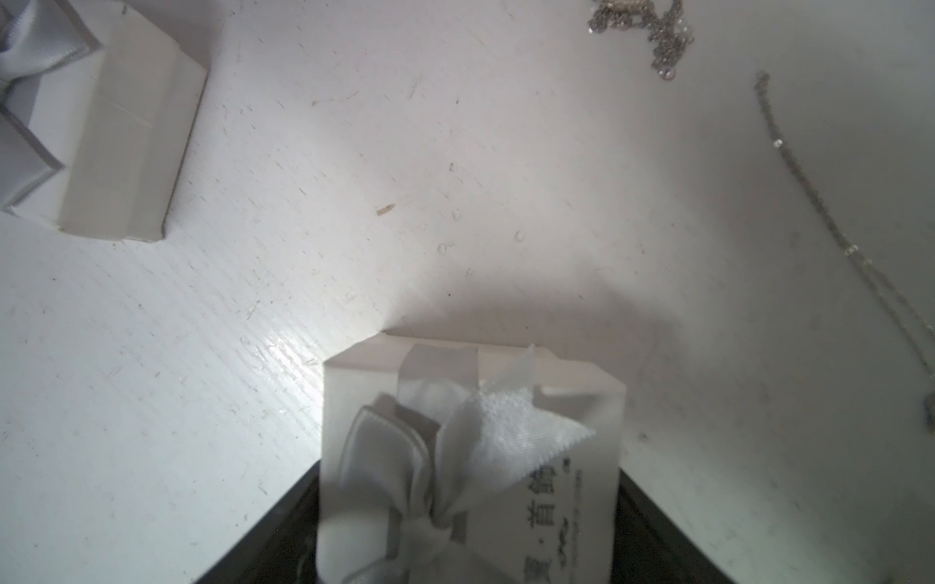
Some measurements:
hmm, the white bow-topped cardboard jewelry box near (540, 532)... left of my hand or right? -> Right.
